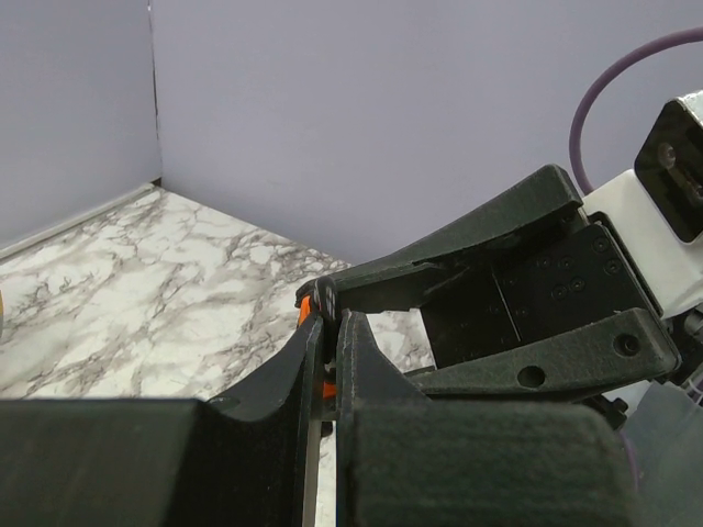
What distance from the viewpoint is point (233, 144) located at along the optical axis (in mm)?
794

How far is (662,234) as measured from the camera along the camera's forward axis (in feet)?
0.54

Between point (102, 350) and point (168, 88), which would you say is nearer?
point (102, 350)

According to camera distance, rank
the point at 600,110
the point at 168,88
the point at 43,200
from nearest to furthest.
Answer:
the point at 600,110, the point at 43,200, the point at 168,88

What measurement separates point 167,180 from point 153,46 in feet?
0.84

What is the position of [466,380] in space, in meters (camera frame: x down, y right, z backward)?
(0.041, 0.041, -0.159)

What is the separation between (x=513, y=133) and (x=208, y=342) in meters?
0.51

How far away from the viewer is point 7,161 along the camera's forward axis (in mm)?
593

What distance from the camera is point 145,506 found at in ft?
0.09

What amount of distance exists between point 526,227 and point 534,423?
158 millimetres

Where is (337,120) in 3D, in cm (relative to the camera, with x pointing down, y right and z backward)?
(-24.2, -2.9, -69.7)

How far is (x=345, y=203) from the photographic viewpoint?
768mm

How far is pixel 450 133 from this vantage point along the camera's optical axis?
2.110 feet

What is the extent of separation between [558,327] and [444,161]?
1.736 ft

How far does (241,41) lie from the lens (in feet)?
2.26

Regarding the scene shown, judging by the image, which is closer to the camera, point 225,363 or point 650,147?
point 650,147

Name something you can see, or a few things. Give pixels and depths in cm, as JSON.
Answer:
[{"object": "shackle", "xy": [321, 294], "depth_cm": 14.3}]

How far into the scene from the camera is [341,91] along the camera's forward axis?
673 millimetres
